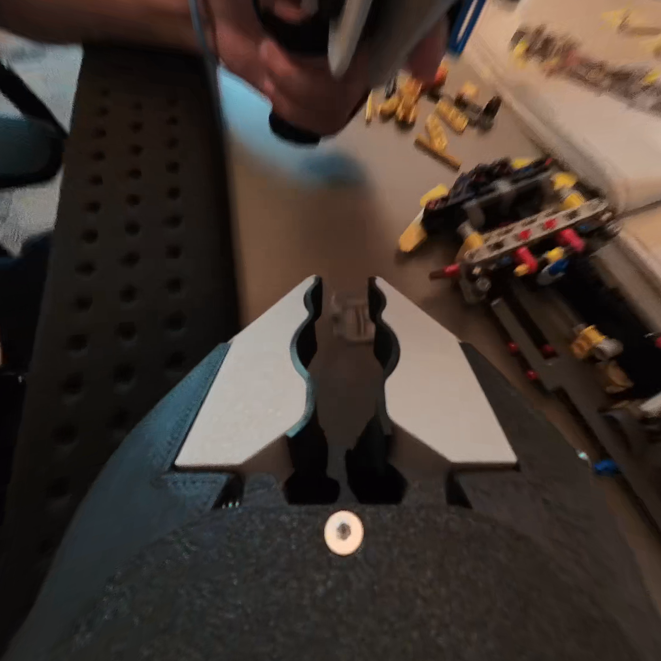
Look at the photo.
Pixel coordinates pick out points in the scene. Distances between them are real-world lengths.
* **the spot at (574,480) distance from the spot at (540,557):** 2.0 centimeters
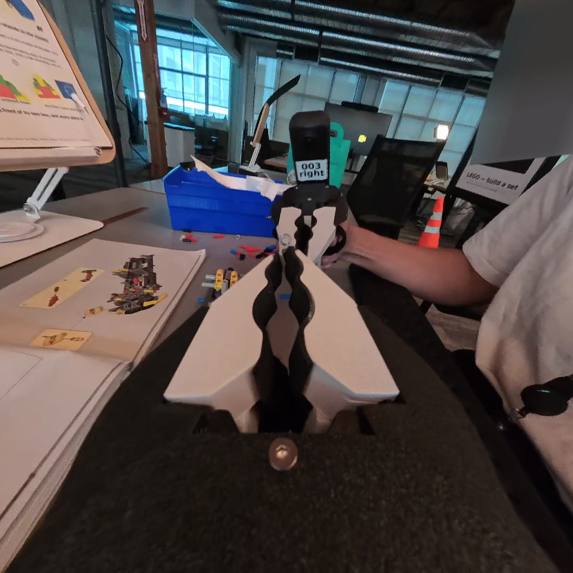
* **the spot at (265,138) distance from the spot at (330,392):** 415.8 centimeters
